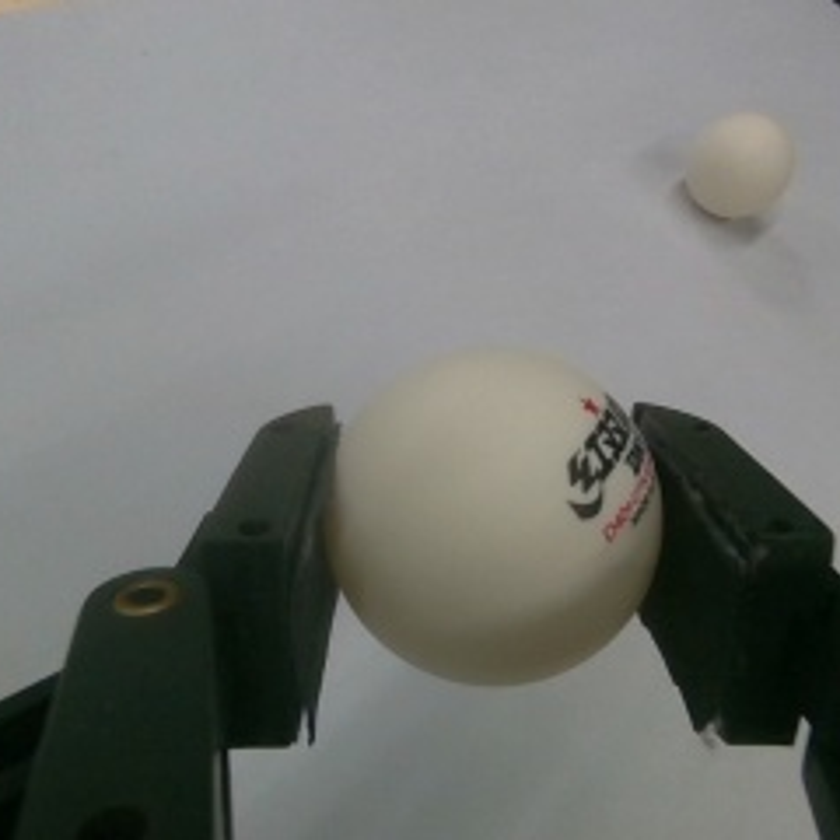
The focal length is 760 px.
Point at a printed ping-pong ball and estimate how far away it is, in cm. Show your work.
Position in the image: (740, 162)
Edge pixels: (740, 113), (740, 215)
Size in pixels = 215 − 113 = 102 px
Actual size ≈ 3.7 cm
Depth = focal length × actual size ÷ size in pixels = 760 × 3.7 ÷ 102 = 27.6 cm
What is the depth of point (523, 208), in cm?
28.2
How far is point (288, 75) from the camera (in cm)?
29.2
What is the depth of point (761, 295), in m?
0.289
